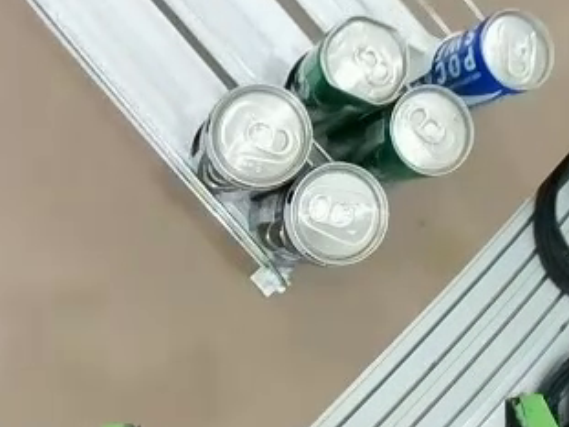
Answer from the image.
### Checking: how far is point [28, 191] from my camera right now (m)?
roughly 0.449 metres

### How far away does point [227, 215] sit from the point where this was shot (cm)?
roughly 47.2 centimetres

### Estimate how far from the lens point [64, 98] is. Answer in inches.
roughly 17.9 inches

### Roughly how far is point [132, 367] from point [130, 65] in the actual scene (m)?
roughly 0.214 metres

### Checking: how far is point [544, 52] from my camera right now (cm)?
roughly 38.5 centimetres

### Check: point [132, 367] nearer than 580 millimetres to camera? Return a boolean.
true

